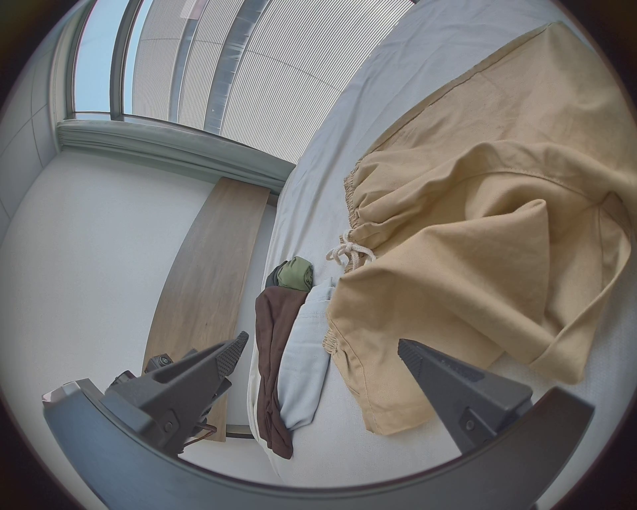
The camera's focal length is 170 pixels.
Prompt: Estimate how far from the lens the point at (427, 269) is.
Response: about 2.9 in

Prompt: Guess how far the point at (394, 228) is from the lens.
Response: about 6.4 in

Prompt: Which is the closer of the two, the point at (180, 279) or the point at (341, 337)?
Response: the point at (341, 337)

